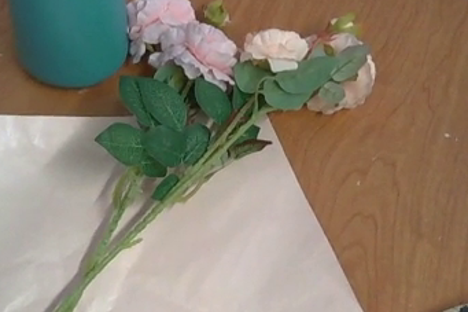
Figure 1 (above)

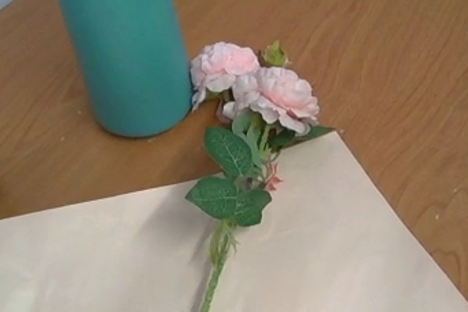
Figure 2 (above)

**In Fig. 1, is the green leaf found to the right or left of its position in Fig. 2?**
left

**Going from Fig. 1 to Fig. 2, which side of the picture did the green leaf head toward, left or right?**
right

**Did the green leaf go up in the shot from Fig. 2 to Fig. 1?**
yes

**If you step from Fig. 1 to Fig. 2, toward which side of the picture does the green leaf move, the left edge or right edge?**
right edge

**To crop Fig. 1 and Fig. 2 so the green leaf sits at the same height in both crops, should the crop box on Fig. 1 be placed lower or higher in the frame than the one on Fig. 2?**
higher

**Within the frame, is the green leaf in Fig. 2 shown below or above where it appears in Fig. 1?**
below

